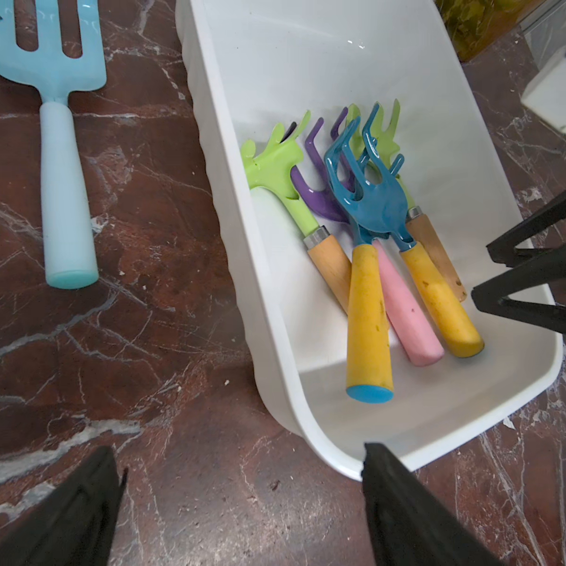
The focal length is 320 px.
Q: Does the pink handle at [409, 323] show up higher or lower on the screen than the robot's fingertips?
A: higher
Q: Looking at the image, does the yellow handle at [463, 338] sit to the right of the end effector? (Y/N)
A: Y
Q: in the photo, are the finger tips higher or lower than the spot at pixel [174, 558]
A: higher
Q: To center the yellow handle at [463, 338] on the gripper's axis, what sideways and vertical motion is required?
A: 18.5 centimeters to the right / 7.0 centimeters down
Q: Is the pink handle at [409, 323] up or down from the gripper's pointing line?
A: down
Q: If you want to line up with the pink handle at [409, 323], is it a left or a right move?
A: right
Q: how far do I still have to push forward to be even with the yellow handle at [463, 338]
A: 15.2 centimeters
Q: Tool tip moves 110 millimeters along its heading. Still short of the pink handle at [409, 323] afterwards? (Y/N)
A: Y
